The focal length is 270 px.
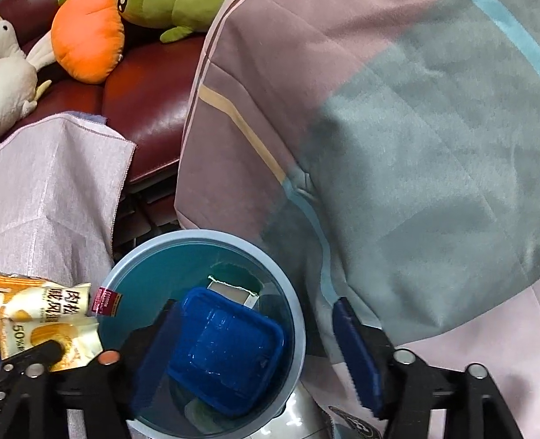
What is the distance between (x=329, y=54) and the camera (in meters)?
0.137

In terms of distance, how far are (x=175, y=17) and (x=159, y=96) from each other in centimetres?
28.3

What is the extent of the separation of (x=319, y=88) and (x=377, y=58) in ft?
0.131

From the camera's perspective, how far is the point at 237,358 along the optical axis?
1.023 ft

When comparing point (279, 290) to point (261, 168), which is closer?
point (261, 168)

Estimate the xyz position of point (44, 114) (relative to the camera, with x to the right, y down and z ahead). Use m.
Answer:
(-0.563, -0.278, 0.477)

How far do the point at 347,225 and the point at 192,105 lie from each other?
0.695 ft

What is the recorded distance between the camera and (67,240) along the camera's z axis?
0.880 feet

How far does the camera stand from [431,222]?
5.16 inches

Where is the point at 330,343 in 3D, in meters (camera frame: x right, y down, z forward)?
(0.048, 0.096, 0.193)

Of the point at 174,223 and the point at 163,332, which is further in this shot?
the point at 174,223

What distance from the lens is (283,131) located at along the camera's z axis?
0.625ft

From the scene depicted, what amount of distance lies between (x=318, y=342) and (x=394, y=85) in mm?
224

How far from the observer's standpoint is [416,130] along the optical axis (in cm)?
12.5

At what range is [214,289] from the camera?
359mm

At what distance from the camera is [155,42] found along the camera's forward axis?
619 mm

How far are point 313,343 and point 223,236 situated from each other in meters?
0.147

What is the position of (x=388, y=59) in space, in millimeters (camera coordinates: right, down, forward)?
(66, -88, 122)

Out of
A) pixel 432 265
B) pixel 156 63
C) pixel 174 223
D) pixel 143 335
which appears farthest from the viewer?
pixel 174 223

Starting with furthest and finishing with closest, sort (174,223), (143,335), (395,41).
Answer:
(174,223), (395,41), (143,335)

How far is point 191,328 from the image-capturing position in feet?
1.101

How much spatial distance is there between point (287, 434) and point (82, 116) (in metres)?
0.826

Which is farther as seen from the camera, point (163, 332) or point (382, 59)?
point (382, 59)
